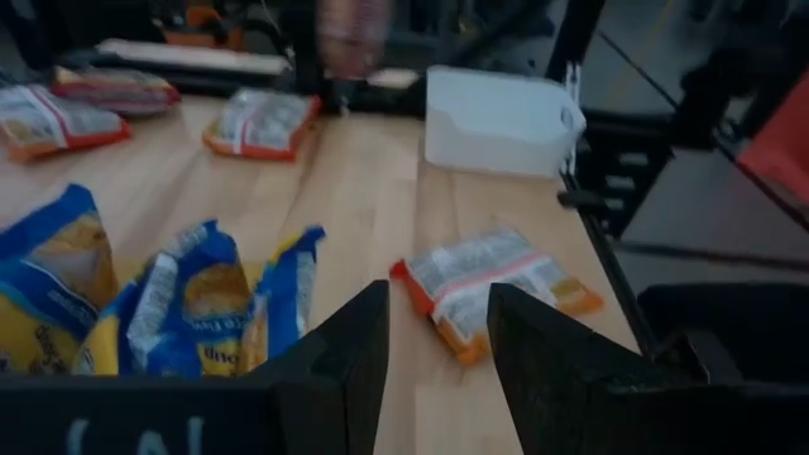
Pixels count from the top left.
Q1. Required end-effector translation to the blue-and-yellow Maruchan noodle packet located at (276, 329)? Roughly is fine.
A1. left 3in, down 2in, forward 3in

